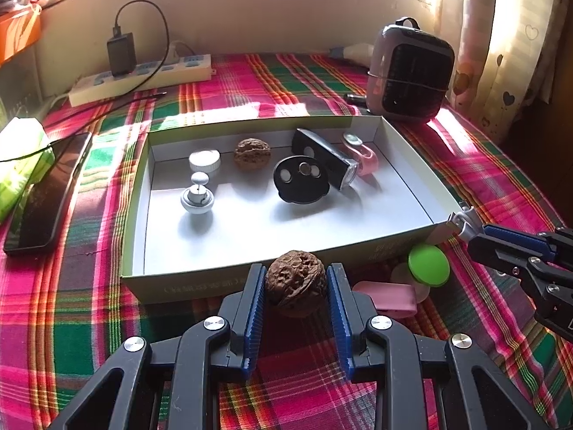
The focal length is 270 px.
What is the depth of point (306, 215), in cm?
21.2
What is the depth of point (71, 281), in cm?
14.2
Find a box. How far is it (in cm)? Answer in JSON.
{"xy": [176, 254], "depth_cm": 17.3}
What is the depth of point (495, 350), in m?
0.14
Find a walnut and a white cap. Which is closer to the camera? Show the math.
Walnut: pixel (297, 285), depth: about 10.6 cm
White cap: pixel (203, 161), depth: about 21.3 cm
Comparison: 10.6 < 21.3
Answer: walnut
